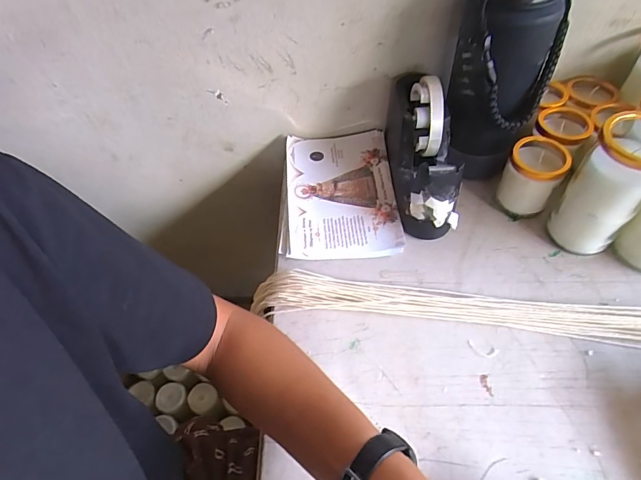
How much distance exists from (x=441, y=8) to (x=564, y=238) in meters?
0.311

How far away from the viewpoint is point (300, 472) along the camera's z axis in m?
0.347

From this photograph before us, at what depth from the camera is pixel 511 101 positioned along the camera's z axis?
44.4 cm

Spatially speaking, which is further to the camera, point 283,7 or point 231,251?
point 231,251

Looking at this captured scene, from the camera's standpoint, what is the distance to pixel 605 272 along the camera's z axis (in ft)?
1.478

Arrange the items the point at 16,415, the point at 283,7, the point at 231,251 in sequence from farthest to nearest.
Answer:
the point at 231,251 → the point at 283,7 → the point at 16,415

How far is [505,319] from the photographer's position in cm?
41.9

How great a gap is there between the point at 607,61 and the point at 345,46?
13.76 inches

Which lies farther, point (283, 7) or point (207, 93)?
point (207, 93)

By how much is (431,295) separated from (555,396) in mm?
144

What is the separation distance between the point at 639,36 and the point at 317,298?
1.723ft

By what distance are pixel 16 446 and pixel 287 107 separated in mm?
501

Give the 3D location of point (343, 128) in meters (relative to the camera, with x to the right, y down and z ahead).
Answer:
(0.035, -0.170, 0.616)

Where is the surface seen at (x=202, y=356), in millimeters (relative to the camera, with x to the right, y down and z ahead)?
(-102, 101, 352)

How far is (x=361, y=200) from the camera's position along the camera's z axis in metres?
0.529

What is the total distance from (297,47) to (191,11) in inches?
5.17

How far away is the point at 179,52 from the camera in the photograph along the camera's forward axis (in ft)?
1.697

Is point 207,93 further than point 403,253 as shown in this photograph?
Yes

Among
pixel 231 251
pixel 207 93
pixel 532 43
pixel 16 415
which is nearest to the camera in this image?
pixel 16 415

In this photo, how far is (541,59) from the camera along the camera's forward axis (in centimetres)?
42.5

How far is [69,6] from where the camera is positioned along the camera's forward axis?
1.553 feet

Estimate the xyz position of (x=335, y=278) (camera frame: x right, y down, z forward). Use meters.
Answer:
(0.017, 0.044, 0.455)

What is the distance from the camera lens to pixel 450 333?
1.362 feet
